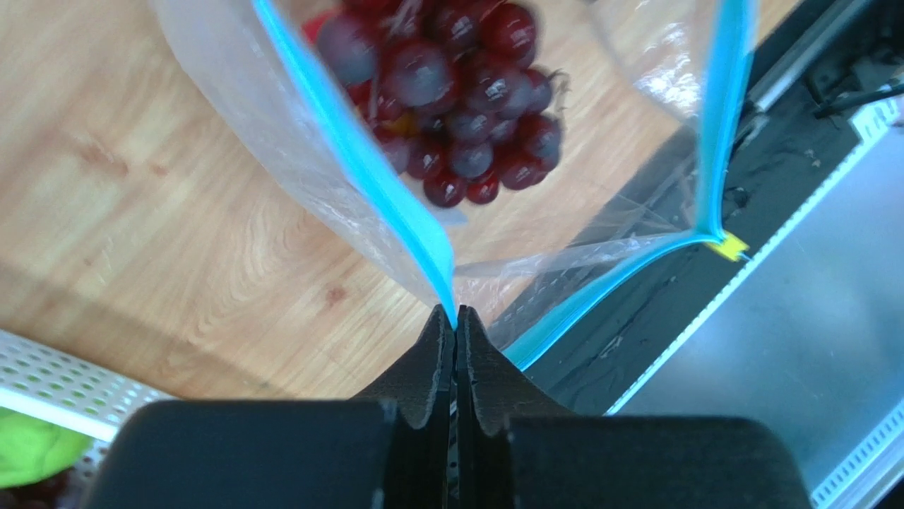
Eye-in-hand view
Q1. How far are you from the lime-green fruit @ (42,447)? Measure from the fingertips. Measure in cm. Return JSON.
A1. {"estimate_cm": 27.0}

